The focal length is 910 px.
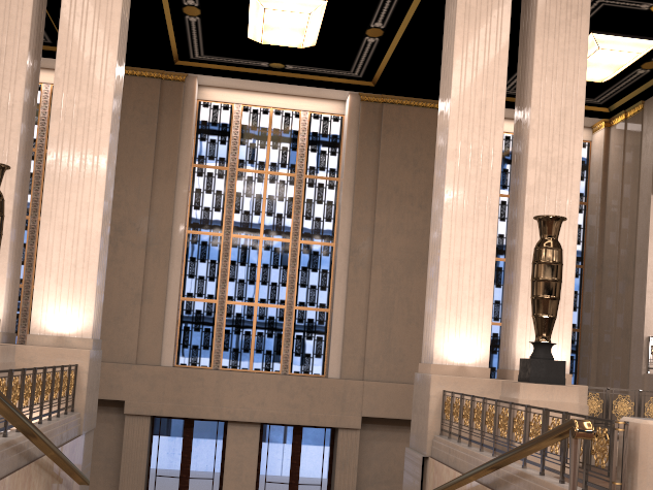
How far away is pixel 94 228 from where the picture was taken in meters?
10.7

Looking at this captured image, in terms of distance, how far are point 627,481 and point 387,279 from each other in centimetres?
1205

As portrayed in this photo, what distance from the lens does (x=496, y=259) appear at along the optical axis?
1876 cm

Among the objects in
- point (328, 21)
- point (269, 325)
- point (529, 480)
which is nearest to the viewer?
point (529, 480)

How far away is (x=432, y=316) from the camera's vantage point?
11.2 meters

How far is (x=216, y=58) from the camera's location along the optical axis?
56.8ft

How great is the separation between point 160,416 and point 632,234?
9.62 m

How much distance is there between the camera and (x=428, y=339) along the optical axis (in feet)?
37.2

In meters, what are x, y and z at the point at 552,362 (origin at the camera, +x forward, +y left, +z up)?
(9.63, -2.42, -1.26)

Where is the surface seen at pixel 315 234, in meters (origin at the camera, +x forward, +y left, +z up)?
(18.45, 0.23, 0.20)

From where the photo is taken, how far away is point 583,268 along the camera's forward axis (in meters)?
18.9

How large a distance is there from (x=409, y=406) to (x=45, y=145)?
8728 millimetres

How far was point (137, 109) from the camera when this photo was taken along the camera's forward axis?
58.1 feet

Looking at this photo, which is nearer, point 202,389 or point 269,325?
point 202,389

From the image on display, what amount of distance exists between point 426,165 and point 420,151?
0.31 metres

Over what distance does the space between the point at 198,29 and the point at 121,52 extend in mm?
4760

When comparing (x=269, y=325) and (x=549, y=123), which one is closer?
(x=549, y=123)

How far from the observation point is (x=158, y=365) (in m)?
17.2

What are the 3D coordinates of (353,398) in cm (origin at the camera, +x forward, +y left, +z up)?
(1717, -51, -293)

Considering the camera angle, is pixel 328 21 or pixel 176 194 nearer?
pixel 328 21

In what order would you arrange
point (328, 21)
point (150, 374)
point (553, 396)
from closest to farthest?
point (553, 396)
point (328, 21)
point (150, 374)

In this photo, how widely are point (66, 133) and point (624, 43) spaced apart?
885 centimetres

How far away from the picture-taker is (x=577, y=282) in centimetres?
1891
